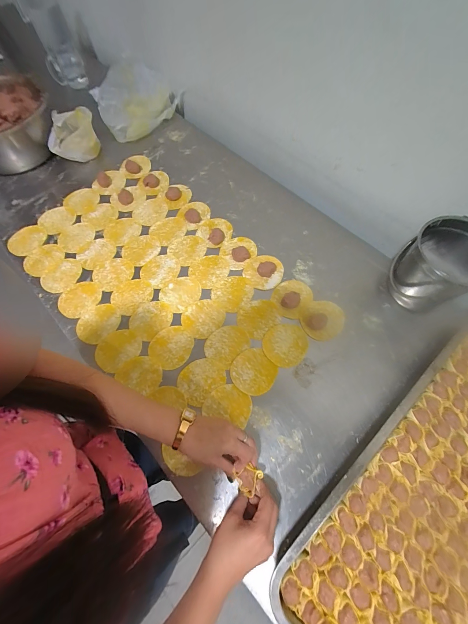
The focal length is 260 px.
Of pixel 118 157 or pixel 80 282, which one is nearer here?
pixel 80 282

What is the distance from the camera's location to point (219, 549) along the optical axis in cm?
32.1

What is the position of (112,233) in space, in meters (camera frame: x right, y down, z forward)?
(-0.285, -0.184, 0.617)

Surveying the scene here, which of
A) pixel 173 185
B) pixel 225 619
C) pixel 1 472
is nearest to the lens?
pixel 1 472

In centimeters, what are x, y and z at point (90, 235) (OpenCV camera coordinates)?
(-34.0, -18.1, 62.1)

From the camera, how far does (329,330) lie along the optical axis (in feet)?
1.640

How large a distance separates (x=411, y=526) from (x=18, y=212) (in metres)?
0.987

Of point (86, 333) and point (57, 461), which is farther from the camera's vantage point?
point (86, 333)

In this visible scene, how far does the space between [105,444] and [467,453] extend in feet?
1.737

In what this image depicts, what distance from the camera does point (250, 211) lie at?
636mm

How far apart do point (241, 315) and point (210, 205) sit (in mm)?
317

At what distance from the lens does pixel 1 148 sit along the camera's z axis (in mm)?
653

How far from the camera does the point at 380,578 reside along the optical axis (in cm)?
33.9

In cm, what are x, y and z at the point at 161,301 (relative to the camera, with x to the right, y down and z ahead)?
(-15.0, -2.2, 54.5)

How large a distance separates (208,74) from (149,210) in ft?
1.503

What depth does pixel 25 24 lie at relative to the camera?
0.802 m

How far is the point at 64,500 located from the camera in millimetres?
194

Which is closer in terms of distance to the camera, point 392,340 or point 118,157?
point 392,340

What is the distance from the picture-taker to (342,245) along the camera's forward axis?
23.19 inches

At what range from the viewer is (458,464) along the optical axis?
0.390m

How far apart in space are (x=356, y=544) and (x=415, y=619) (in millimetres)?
94

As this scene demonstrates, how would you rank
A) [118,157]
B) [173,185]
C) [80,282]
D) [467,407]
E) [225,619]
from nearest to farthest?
[467,407] → [80,282] → [173,185] → [118,157] → [225,619]

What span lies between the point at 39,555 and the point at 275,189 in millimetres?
697
